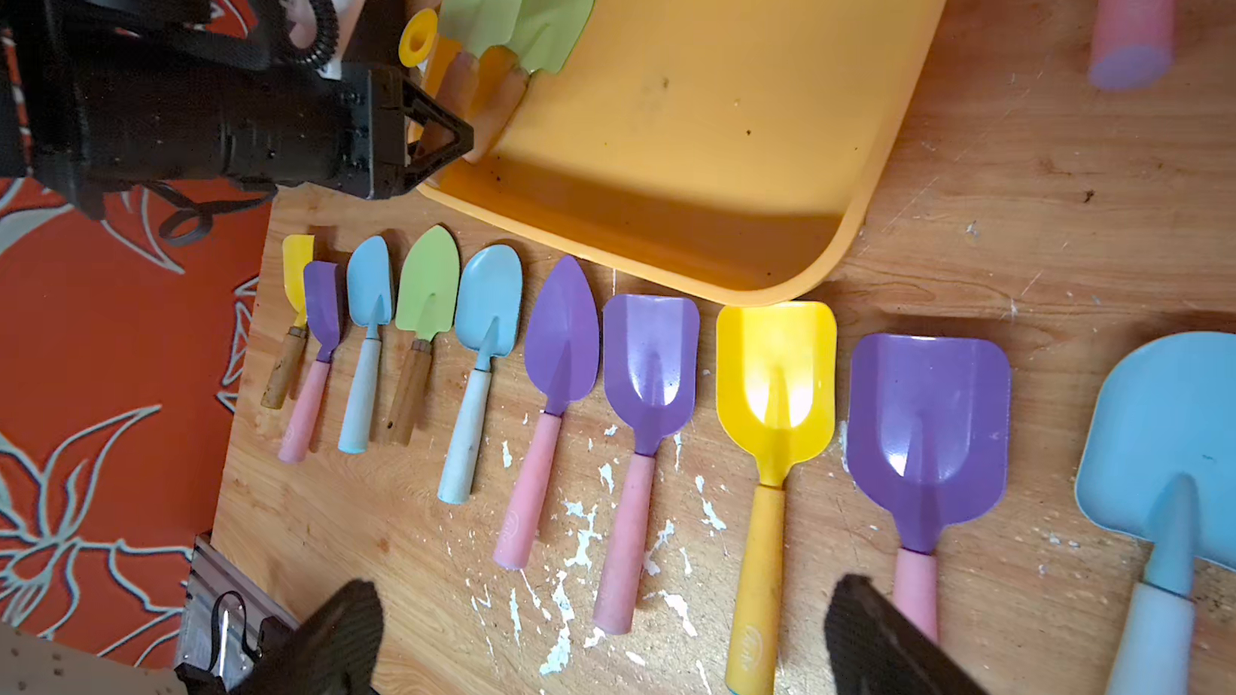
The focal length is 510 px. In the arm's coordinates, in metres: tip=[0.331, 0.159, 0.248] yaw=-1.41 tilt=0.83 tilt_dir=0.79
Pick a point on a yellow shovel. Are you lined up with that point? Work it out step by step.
Yellow shovel: pixel (774, 342)
Going straight down, the gripper lands at: (829, 481)
Error right in the image ≈ -0.023 m
Error up in the image ≈ 0.075 m
Image right, in the arm's axes = (cos(yaw), sin(yaw)) = (cos(-1.41), sin(-1.41)) = (0.160, -0.987)
Image up, in the arm's axes = (-sin(yaw), cos(yaw)) = (0.987, 0.160)
Move = error right × image right + error up × image up = -0.023 × (0.160, -0.987) + 0.075 × (0.987, 0.160) = (0.070, 0.035) m
Target = tip + move = (0.331, 0.159) + (0.070, 0.035) = (0.401, 0.194) m
Length of the move = √(0.070² + 0.035²) = 0.078 m
Lined up (within 0.02 m)? 0.078 ≥ 0.02, so no
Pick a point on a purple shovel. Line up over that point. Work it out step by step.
Purple shovel: pixel (930, 386)
Going straight down, the gripper lands at: (829, 481)
Error right in the image ≈ 0.052 m
Error up in the image ≈ 0.048 m
Image right, in the arm's axes = (cos(yaw), sin(yaw)) = (cos(-1.41), sin(-1.41)) = (0.160, -0.987)
Image up, in the arm's axes = (-sin(yaw), cos(yaw)) = (0.987, 0.160)
Move = error right × image right + error up × image up = 0.052 × (0.160, -0.987) + 0.048 × (0.987, 0.160) = (0.056, -0.044) m
Target = tip + move = (0.331, 0.159) + (0.056, -0.044) = (0.387, 0.115) m
Length of the move = √(0.056² + (-0.044)²) = 0.071 m
Lined up before moving (within 0.02 m)? 0.071 ≥ 0.02, so no
